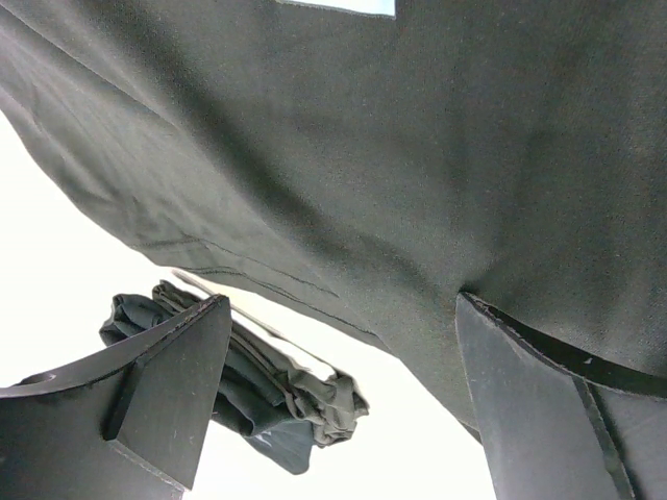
tool tip to the black cloth at pixel (348, 167)	5.1 centimeters.
